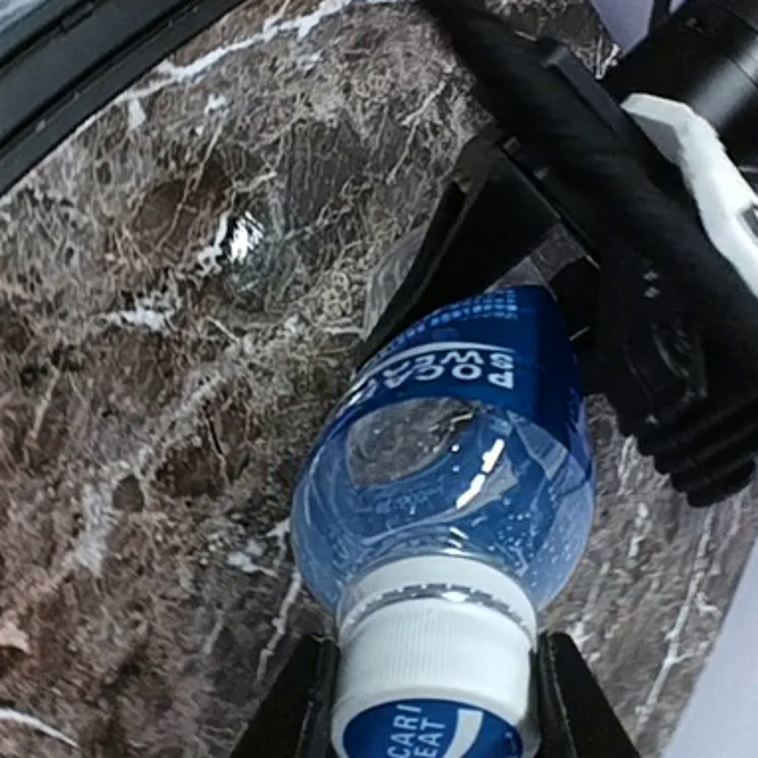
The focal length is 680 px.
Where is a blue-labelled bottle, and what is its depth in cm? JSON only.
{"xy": [444, 495], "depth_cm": 11.6}
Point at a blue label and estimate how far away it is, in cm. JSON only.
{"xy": [414, 745], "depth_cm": 7.7}
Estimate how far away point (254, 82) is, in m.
0.319
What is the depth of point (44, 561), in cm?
24.3
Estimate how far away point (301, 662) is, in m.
0.083
